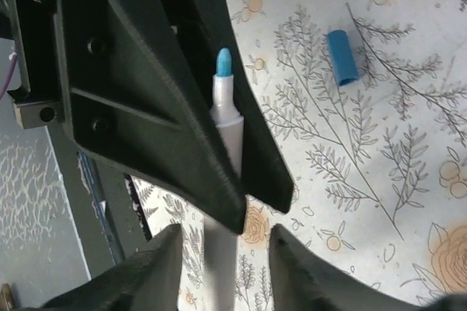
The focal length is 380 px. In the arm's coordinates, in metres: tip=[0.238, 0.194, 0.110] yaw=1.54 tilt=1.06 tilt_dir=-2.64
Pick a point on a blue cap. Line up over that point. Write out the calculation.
Blue cap: at (339, 50)
Going straight down, the gripper lands at: (344, 211)
Offset right in the picture ~ 0.002 m
Offset up in the picture ~ 0.094 m
Picture right, in the arm's axes = (cos(yaw), sin(yaw)) = (cos(1.54), sin(1.54)) = (0.031, 1.000)
Picture up, in the arm's axes = (-sin(yaw), cos(yaw)) = (-1.000, 0.031)
Move = offset right * picture right + offset up * picture up = 0.002 * (0.031, 1.000) + 0.094 * (-1.000, 0.031) = (-0.094, 0.005) m
New position = tip + move = (0.238, 0.194) + (-0.094, 0.005) = (0.144, 0.199) m
Length of the move = sqrt((-0.094)**2 + 0.005**2) = 0.094 m
Lined up before the move (within 0.02 m)? 0.094 >= 0.02, so no
